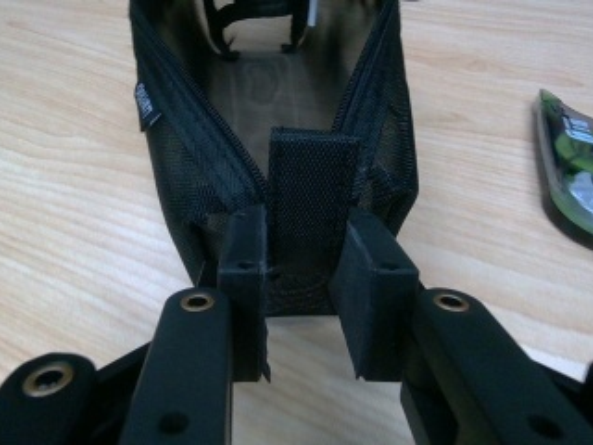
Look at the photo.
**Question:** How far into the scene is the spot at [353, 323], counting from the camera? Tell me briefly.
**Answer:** I'd estimate 8.6 centimeters.

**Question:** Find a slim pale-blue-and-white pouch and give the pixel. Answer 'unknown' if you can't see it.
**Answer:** unknown

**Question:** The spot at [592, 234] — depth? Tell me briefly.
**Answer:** I'd say 16.9 centimeters.

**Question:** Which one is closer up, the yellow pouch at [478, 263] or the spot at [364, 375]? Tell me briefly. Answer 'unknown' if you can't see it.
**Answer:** unknown

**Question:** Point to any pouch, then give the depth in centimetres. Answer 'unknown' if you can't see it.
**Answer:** [277, 112], 22.6 centimeters

